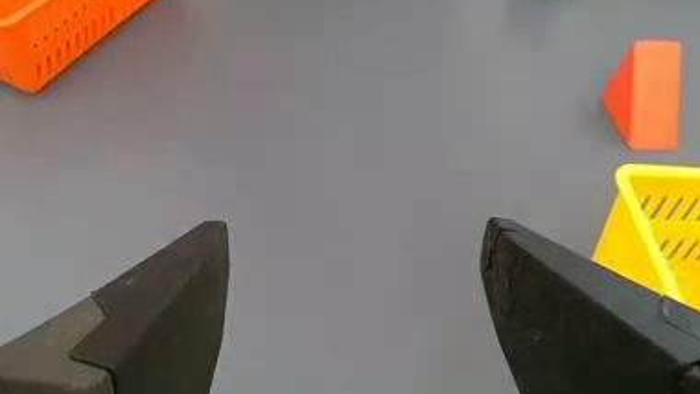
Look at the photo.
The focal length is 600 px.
<question>Which direction, left or right, would you tug the orange-red block @ <640, 98> to get it nearer the middle of the image?</question>
<answer>Left</answer>
<question>Turning the picture 90 degrees clockwise into portrait, which half would hold the orange-red block @ <640, 98>, the top or bottom?</question>
<answer>Bottom</answer>
